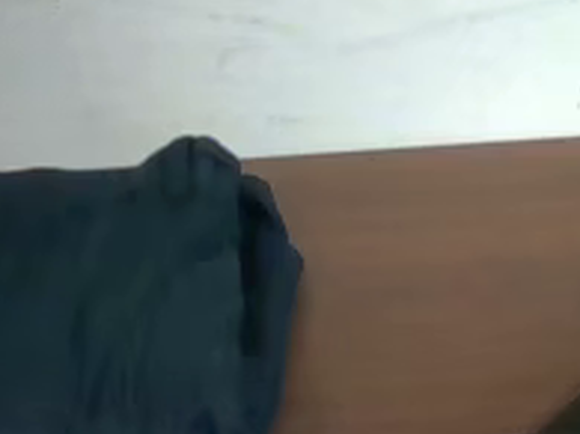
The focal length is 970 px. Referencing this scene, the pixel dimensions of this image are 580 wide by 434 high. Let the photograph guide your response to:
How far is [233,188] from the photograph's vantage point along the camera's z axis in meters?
0.49

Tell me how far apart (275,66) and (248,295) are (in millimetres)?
209

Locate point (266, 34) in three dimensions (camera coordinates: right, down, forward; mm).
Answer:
(-12, -109, 597)

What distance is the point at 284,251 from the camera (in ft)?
1.62

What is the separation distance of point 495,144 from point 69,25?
10.45 inches

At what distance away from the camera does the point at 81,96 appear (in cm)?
62.3

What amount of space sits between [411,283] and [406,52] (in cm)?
18.1

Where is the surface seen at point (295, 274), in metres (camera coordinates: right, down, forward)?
(0.004, 0.029, 0.481)

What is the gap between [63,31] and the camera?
60.5 cm

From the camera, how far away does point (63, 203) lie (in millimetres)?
495

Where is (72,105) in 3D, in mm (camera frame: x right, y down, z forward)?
(-129, -67, 626)

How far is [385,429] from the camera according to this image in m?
0.38

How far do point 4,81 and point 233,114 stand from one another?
0.14m

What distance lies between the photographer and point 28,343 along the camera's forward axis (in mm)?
397

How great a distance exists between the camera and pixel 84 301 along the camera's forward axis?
1.363 feet

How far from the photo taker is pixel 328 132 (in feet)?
2.04

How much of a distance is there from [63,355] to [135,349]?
27 mm
